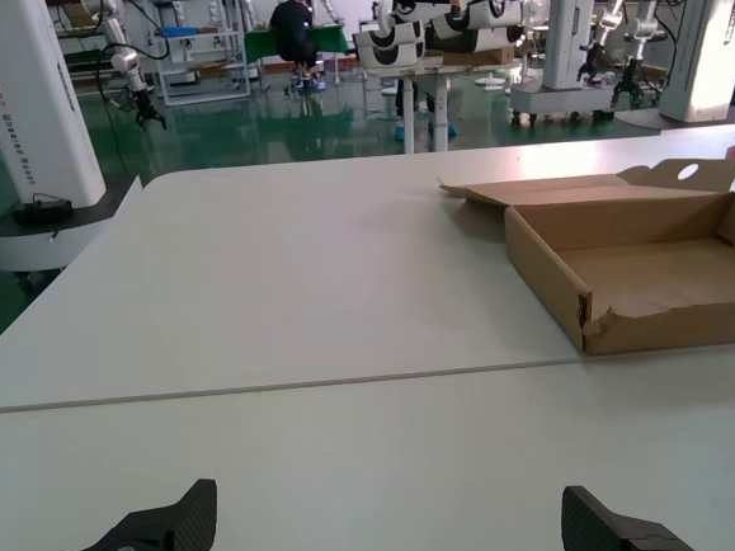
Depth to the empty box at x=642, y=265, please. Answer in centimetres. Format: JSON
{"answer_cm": 50.0}
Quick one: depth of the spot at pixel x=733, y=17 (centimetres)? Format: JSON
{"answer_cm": 255.7}
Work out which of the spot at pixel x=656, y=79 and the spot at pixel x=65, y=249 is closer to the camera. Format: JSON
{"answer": "spot at pixel x=65, y=249"}
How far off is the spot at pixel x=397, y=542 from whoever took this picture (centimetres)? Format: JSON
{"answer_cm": 26.3}
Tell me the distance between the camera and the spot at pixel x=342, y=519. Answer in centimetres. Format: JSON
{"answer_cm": 27.7}
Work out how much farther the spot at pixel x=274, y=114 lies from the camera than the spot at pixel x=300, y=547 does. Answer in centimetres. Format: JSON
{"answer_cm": 429.9}
